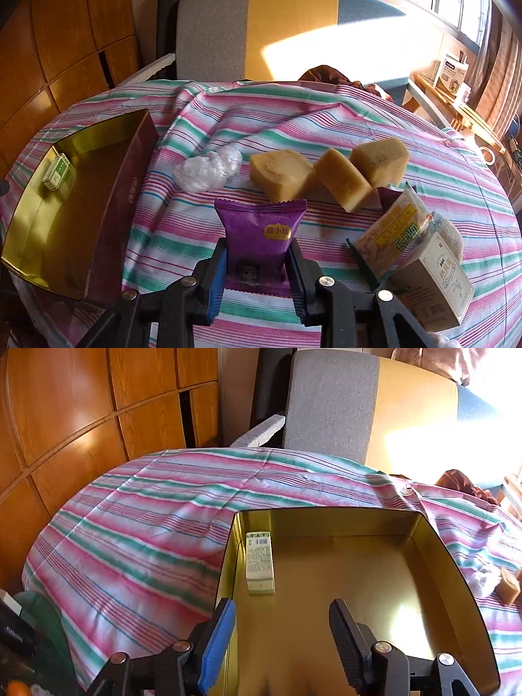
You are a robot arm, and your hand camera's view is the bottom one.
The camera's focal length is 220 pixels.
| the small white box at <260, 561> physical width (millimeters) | 31 |
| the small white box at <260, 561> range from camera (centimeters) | 25 |
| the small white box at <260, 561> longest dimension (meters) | 0.08 |
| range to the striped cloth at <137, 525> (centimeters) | 34 |
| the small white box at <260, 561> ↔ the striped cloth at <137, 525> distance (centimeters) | 26 |
